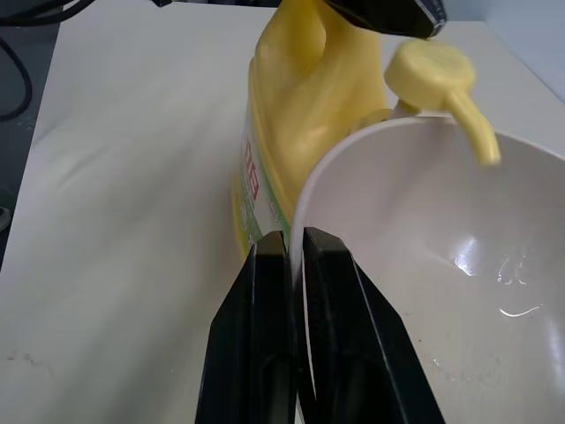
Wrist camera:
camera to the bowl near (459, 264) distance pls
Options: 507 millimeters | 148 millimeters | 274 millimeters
148 millimeters
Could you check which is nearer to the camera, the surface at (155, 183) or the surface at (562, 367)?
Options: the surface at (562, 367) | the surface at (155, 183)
the surface at (562, 367)
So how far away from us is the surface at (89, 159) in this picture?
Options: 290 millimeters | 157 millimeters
290 millimeters
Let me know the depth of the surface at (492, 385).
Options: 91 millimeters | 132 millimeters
132 millimeters
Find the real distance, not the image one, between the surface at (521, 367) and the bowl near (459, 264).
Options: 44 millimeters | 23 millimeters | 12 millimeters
44 millimeters
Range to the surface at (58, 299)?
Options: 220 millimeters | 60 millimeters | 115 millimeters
220 millimeters
